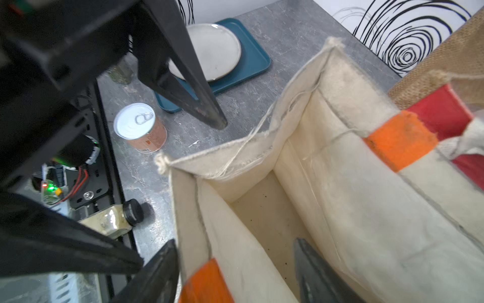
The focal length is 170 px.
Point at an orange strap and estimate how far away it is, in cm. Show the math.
Position in the image: (402, 141)
Edge pixels: (387, 121), (416, 160)
Size in pixels = √((416 - 387)² + (160 - 121)²) = 49 px
Actual size ≈ 3.3 cm
Distance = focal length · actual size / size in pixels = 170 · 3.3 / 49 = 11.4 cm
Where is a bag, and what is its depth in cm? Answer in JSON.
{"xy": [345, 179], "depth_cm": 15.4}
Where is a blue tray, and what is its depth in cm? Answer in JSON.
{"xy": [254, 62], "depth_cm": 45.6}
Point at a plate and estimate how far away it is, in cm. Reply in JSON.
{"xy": [215, 43], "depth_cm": 46.6}
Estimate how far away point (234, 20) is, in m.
0.514
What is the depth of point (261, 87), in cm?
42.9
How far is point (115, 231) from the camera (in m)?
0.268
